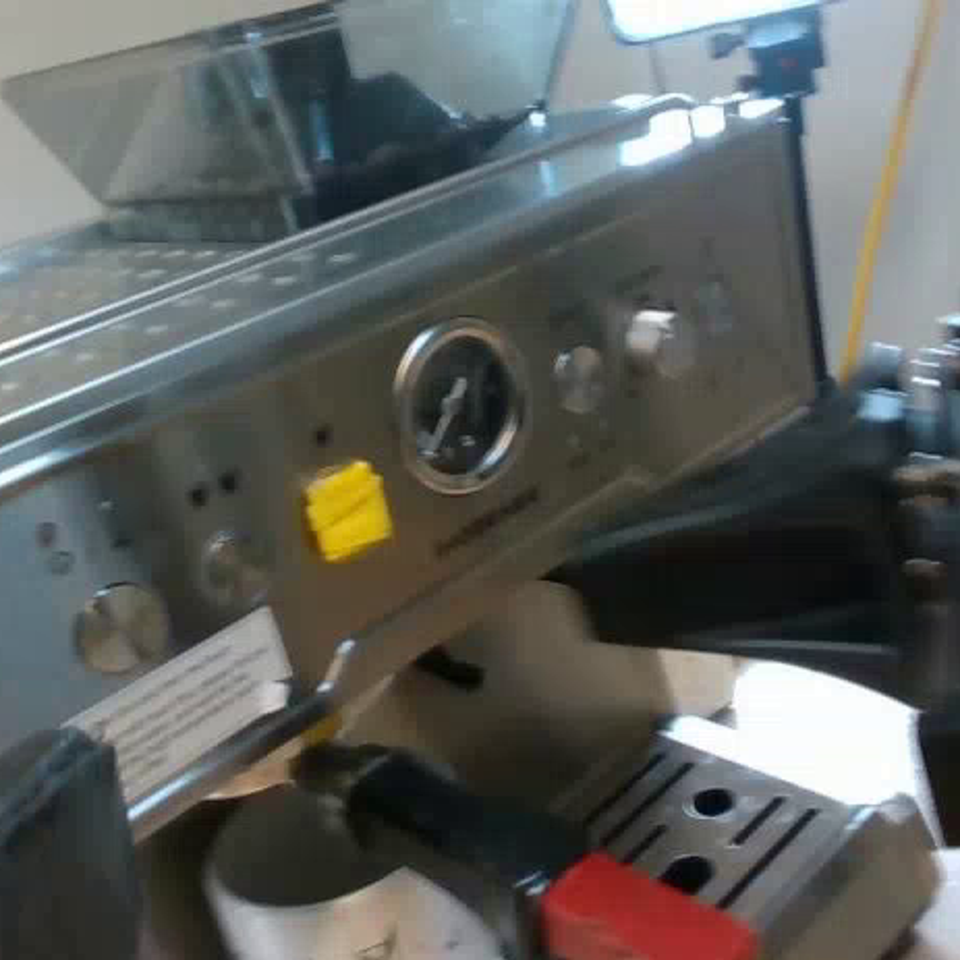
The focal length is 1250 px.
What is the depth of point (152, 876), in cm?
40.4
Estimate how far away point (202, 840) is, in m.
0.413
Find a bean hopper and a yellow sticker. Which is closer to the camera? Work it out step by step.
Bean hopper: pixel (297, 94), depth ≈ 34.6 cm
Yellow sticker: pixel (345, 511), depth ≈ 30.0 cm
Compare the depths: 30.0 < 34.6
Answer: yellow sticker
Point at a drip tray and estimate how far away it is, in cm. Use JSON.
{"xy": [764, 820], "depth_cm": 50.0}
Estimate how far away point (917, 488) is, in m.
0.236
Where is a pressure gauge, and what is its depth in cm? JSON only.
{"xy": [459, 405], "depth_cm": 32.4}
